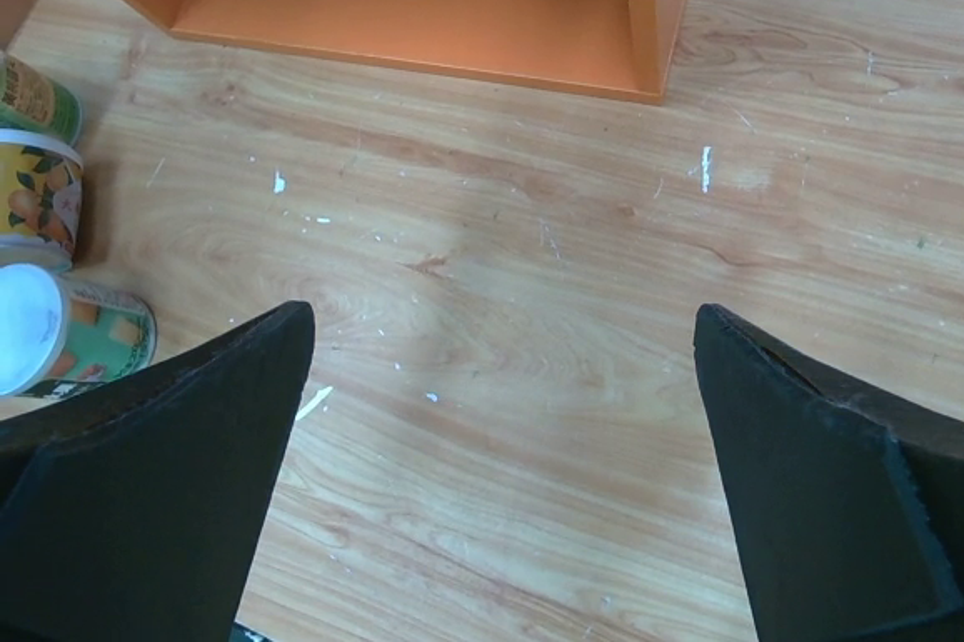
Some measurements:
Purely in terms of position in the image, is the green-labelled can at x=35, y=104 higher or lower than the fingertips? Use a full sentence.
In the image, the green-labelled can at x=35, y=104 appears higher than the fingertips.
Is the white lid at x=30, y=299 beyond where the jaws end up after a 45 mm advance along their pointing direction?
Yes
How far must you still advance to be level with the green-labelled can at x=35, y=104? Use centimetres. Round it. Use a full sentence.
The approach-axis offset between the TCP and the green-labelled can at x=35, y=104 is 25 cm.
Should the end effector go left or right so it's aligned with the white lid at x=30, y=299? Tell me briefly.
The white lid at x=30, y=299 lies to the gripper's left.
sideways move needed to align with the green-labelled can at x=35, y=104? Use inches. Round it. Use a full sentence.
The sideways correction needed to align the end effector with the green-labelled can at x=35, y=104 is 12 in to the left.
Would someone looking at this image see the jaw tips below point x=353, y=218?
Yes.
